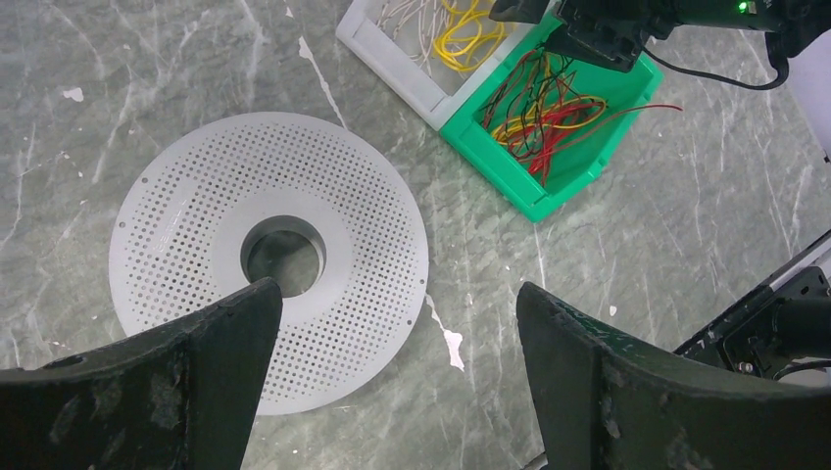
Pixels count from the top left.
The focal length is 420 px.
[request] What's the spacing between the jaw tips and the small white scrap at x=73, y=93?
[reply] 32.3 cm
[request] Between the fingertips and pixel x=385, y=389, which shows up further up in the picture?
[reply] The fingertips
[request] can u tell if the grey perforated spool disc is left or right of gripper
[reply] Left
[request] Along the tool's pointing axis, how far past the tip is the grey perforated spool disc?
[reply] 13.4 cm
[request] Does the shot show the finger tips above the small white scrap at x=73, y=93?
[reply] No
